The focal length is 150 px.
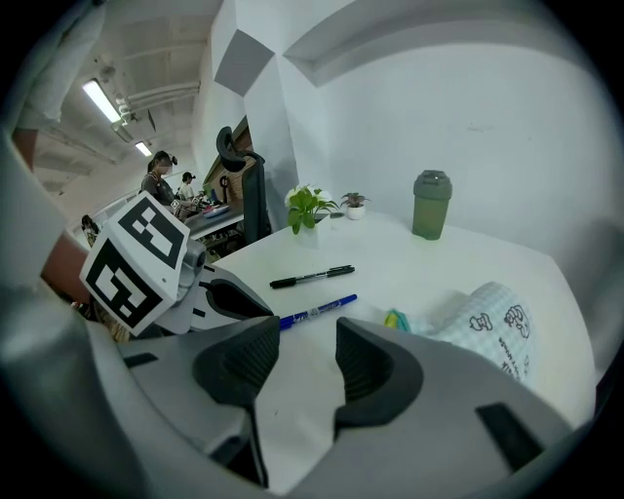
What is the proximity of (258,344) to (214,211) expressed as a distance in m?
1.324

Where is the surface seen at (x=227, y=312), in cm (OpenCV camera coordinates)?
(-8.5, 6.8, 13.2)

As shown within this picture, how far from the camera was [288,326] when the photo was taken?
17.6cm

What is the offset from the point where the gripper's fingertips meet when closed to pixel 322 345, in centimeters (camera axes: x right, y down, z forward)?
(2.0, 6.1, 4.3)

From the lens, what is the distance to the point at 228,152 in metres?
0.452

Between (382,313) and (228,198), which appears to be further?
(228,198)

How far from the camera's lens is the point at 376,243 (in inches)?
12.66

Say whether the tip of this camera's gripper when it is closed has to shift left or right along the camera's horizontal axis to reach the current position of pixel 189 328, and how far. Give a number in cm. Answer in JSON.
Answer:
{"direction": "left", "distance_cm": 8.9}

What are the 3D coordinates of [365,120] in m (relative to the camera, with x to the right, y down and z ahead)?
(0.204, -0.470, 0.434)

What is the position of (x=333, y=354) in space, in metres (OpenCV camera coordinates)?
(0.025, 0.118, 0.138)

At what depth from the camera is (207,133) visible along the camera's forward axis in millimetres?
1505

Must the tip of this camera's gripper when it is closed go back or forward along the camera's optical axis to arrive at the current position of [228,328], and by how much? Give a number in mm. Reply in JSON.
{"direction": "back", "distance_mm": 34}

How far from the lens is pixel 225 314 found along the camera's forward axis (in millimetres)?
128

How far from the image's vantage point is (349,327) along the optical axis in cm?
7.9

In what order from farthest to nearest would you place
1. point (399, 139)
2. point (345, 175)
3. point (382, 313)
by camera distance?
1. point (345, 175)
2. point (399, 139)
3. point (382, 313)

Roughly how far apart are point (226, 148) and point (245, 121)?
27.08 inches

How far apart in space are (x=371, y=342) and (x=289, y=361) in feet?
0.408

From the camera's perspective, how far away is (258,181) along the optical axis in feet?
1.571

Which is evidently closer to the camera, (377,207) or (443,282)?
(443,282)

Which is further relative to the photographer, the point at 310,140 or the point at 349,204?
the point at 310,140

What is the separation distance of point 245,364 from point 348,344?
2.35 inches

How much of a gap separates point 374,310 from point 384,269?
91 millimetres

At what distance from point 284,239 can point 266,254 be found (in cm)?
8.1

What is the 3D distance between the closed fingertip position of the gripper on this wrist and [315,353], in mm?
77

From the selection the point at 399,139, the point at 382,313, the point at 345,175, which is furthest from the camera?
the point at 345,175

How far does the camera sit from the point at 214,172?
222.7 centimetres

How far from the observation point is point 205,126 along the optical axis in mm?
1470
